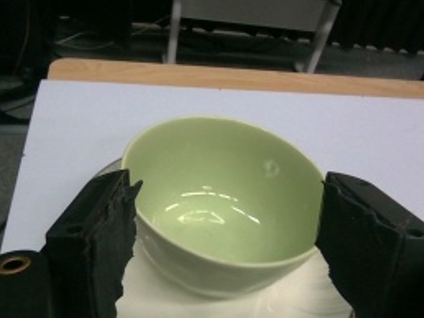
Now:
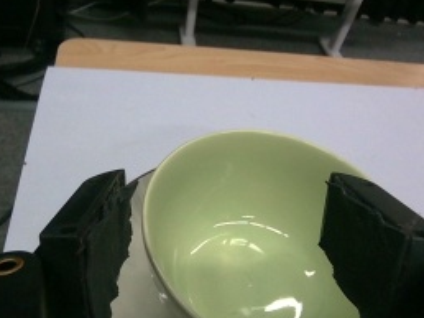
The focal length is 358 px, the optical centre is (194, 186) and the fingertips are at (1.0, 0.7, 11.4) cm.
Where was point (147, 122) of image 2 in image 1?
[127, 124]
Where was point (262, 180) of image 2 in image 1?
[219, 157]
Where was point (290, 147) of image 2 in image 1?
[246, 132]
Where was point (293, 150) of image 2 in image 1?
[249, 135]
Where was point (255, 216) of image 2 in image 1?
[213, 187]
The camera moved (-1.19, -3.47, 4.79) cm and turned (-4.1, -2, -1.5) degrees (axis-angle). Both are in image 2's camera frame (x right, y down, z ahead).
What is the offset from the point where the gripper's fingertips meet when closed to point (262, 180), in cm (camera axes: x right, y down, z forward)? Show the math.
In image 1: (219, 157)
Lens distortion: small
Without the rotation = (219, 157) rotated by (4.1, 2, 1.5) degrees = (233, 132)
Shift in y = 132 - 180 = -48 px
Pixels from centre = 132 - 186 = -54 px
Depth = (focal length * move down - pixels from centre * move ahead) / shift = (358 * (-3.47) - (-54) * 4.79) / (-48) = (-1242.26 - (-258.66)) / (-48) = -983.6 / (-48) = 20.5 cm
Right of the camera = (x - centre x) * depth / focal length = (262 - 194) * 20.5 / 358 = 3.9 cm
Down from the camera = (y - centre y) * depth / focal length = (180 - 186) * 20.5 / 358 = -0.3 cm
Offset = (right, down, depth) - fingertips = (3.9, -0.3, 20.5) - (1.0, 0.7, 11.4) = (2.9, -1.0, 9.1) cm
Would the fingertips close on that exact spot? no
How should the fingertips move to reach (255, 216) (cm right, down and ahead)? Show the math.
In image 1: (213, 187)
Lens distortion: small
Without the rotation = (213, 187) rotated by (4.1, 2, 1.5) degrees = (226, 162)
Shift in y = 162 - 216 = -54 px
Pixels from centre = 162 - 186 = -24 px
Depth = (focal length * move down - pixels from centre * move ahead) / shift = (358 * (-3.47) - (-24) * 4.79) / (-54) = (-1242.26 - (-114.96)) / (-54) = -1127.3 / (-54) = 20.9 cm
Right of the camera = (x - centre x) * depth / focal length = (255 - 194) * 20.9 / 358 = 3.6 cm
Down from the camera = (y - centre y) * depth / focal length = (216 - 186) * 20.9 / 358 = 1.8 cm
Offset = (right, down, depth) - fingertips = (3.6, 1.8, 20.9) - (1.0, 0.7, 11.4) = (2.6, 1.1, 9.5) cm
Would the fingertips close on that exact spot? no
